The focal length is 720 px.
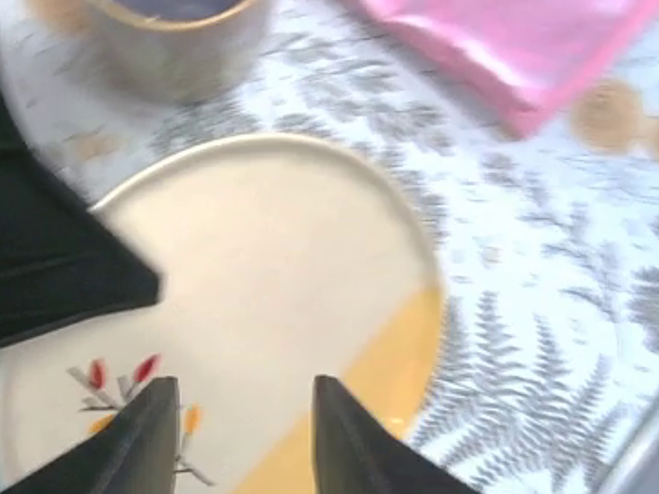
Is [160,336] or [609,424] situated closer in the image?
[160,336]

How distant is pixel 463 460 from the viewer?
1.234ft

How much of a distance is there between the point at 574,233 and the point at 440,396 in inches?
4.36

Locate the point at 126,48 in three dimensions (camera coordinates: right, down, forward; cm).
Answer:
(-7.7, -7.5, 27.0)

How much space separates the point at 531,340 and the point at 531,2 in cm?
16.8

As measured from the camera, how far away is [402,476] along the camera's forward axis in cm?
9.0

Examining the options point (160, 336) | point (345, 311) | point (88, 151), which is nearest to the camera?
point (160, 336)

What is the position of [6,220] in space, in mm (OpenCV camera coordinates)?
(-96, -8, 204)

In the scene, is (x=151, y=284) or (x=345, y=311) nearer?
(x=151, y=284)

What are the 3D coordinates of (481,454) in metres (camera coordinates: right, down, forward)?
(0.080, 0.109, 0.378)

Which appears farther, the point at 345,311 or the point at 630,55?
the point at 630,55

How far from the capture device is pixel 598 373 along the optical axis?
0.390 metres

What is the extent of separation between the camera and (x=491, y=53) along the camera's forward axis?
0.356m

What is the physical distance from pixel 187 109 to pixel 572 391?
0.248 metres

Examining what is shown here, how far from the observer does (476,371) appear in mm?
378

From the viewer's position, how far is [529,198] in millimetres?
385

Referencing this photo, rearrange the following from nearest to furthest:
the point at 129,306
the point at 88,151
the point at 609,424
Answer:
the point at 129,306 → the point at 88,151 → the point at 609,424

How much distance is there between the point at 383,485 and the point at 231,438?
229 millimetres

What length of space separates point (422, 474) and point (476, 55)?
0.294m

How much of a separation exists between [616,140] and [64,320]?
0.300 m

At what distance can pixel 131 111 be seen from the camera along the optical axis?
0.351m

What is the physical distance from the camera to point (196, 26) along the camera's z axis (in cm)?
24.3

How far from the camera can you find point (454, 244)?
0.378m
